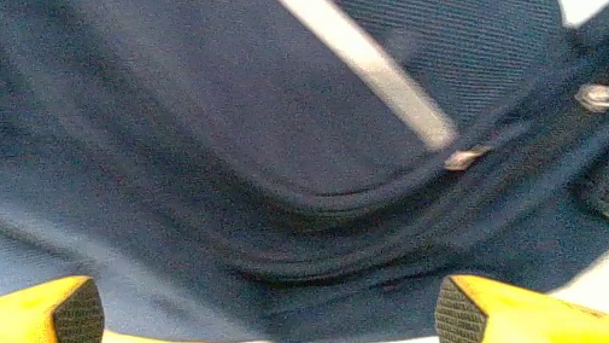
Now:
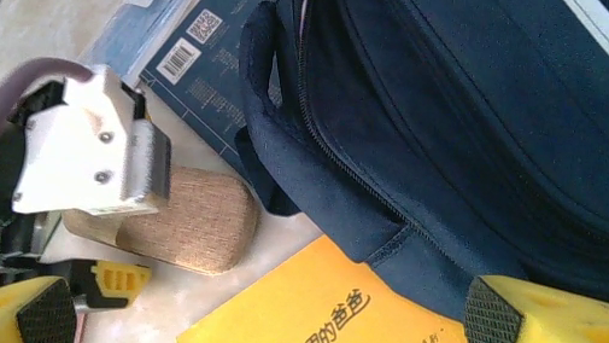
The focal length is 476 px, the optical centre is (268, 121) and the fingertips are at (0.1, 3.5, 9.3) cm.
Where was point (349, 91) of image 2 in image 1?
out of view
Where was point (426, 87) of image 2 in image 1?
[83, 60]
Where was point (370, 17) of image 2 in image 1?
out of view
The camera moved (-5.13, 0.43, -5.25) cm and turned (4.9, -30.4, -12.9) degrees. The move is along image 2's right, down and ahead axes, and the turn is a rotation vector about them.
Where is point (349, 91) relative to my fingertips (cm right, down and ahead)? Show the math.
Same point in image 1: out of view, so can't triangulate
Depth ~ 23.6 cm
Right of the camera = (x - centre x) * depth / focal length = (349 - 268) * 23.6 / 476 = 4.0 cm
Down from the camera = (y - centre y) * depth / focal length = (91 - 121) * 23.6 / 476 = -1.5 cm
Offset = (right, down, depth) - fingertips = (4.0, -1.5, 23.6) - (0.1, 3.5, 9.3) = (3.9, -5.0, 14.3) cm
If I closed now, would that point be between the fingertips? no
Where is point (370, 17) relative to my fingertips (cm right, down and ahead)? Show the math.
Same point in image 1: out of view, so can't triangulate
Depth ~ 24.8 cm
Right of the camera = (x - centre x) * depth / focal length = (370 - 268) * 24.8 / 476 = 5.3 cm
Down from the camera = (y - centre y) * depth / focal length = (17 - 121) * 24.8 / 476 = -5.4 cm
Offset = (right, down, depth) - fingertips = (5.3, -5.4, 24.8) - (0.1, 3.5, 9.3) = (5.2, -8.9, 15.5) cm
If I closed now, would that point be between the fingertips? no
